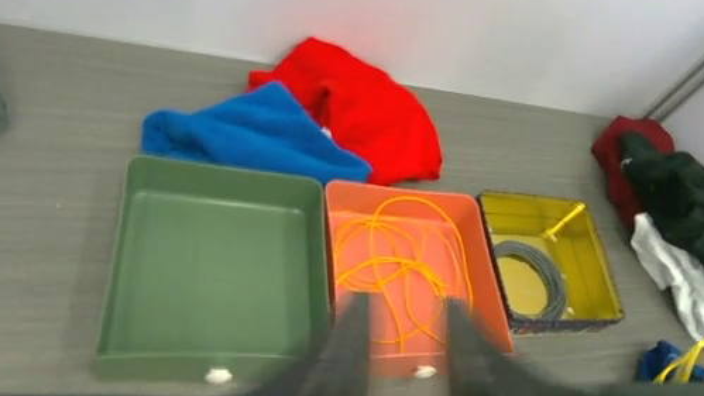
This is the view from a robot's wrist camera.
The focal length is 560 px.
**Question:** If the image were mistakenly rotated 180 degrees, which side of centre would the green tray at (x=217, y=288) land on, left or right?
**Answer:** right

**Question:** From the middle of the image, which direction, right or left, should a sideways sweep go so that it meets the green tray at (x=217, y=288) on its way to the border?
**Answer:** left

